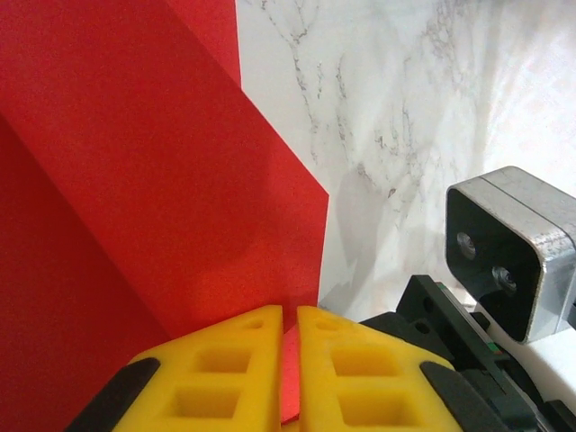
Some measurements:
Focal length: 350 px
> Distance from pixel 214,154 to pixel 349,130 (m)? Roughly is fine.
0.11 m.
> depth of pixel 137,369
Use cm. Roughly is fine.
6 cm.
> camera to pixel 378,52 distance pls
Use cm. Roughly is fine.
19 cm.
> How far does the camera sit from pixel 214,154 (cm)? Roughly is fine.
7 cm.
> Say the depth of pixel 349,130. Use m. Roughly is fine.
0.17 m.
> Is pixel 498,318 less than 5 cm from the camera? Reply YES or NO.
NO.
